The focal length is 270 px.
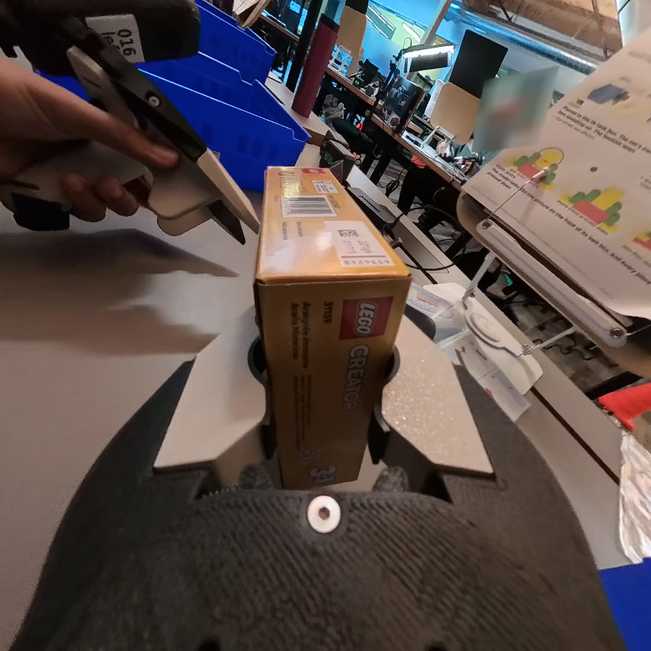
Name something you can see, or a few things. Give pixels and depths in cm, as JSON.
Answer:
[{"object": "clip holder", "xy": [563, 197], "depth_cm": 33.9}, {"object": "dark red bottle", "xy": [313, 70], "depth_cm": 76.8}]

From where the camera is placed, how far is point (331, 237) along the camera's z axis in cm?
9.0

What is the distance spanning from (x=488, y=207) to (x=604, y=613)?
0.432 m

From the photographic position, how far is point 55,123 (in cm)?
16.6

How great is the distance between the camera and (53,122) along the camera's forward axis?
166 millimetres

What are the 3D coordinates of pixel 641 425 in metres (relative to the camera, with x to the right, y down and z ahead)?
(2.806, 0.889, 2.424)

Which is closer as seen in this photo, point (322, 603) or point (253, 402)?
point (322, 603)

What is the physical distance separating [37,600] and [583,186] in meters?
0.507

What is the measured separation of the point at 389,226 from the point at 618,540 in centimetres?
55.3

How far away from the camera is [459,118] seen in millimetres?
1732

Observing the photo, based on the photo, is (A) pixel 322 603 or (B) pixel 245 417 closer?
(A) pixel 322 603

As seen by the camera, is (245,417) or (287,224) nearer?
(245,417)

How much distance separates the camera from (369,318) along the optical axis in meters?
0.083

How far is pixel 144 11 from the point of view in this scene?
0.619 feet

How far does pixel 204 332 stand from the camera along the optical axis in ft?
0.762

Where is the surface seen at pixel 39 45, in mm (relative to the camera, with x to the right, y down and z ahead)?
(-184, -180, 176)

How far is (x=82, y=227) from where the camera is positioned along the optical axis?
0.245m

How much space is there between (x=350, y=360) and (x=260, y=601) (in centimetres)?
6.3
